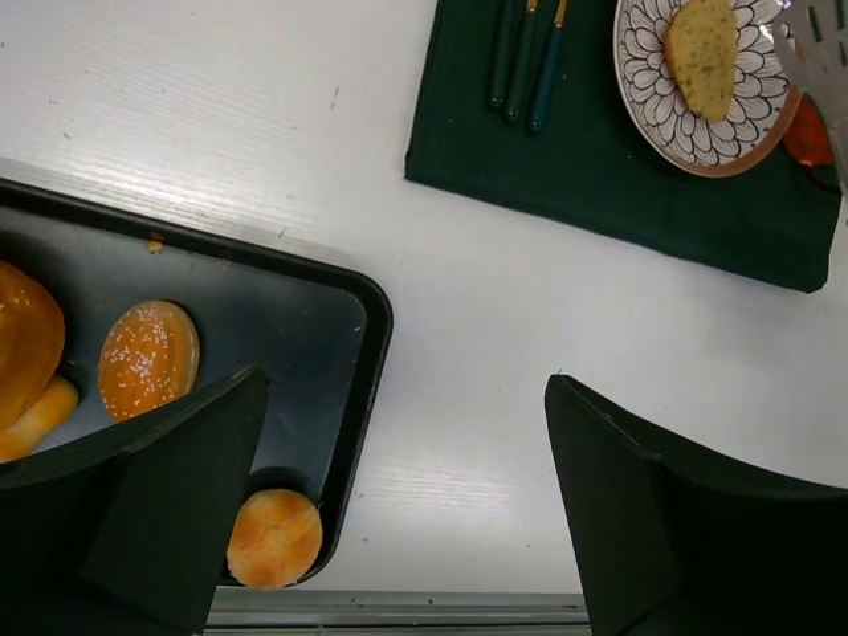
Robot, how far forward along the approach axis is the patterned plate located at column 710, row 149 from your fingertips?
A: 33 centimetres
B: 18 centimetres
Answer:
A
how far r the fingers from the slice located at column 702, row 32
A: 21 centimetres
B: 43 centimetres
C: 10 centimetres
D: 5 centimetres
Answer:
B
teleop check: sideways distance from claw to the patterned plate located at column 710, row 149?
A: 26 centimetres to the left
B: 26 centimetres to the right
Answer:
B
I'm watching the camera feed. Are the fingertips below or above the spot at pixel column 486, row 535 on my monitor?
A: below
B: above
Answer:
B
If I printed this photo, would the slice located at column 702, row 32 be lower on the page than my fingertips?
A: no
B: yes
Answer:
A
